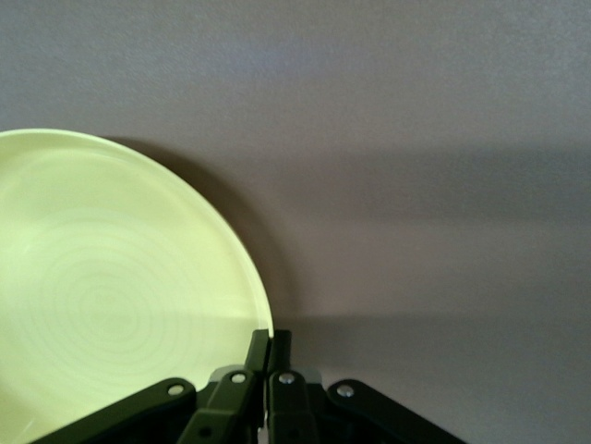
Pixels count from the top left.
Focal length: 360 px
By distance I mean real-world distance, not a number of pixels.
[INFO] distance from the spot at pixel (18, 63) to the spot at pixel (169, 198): 84mm.
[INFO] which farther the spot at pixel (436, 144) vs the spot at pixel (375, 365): The spot at pixel (375, 365).
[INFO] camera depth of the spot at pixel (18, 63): 149mm.
